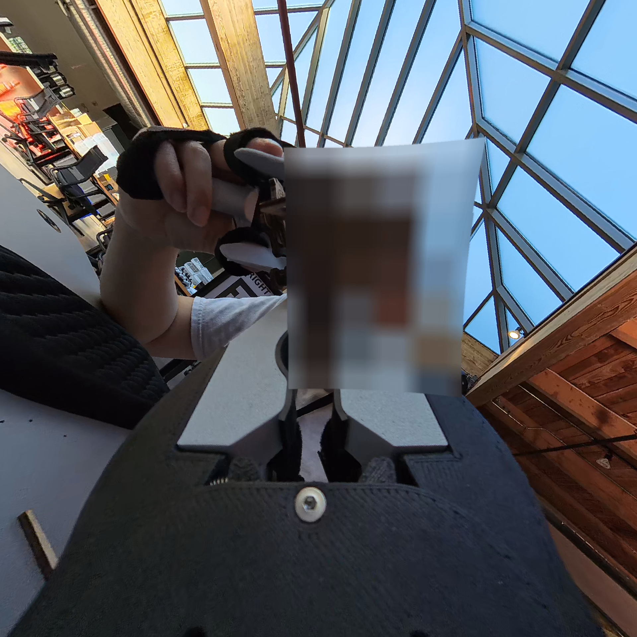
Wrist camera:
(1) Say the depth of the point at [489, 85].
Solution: ~3.71 m
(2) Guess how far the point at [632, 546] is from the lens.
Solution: ~3.35 m
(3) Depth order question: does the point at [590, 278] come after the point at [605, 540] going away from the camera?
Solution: No
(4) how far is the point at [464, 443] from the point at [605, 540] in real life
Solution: ~6.04 m
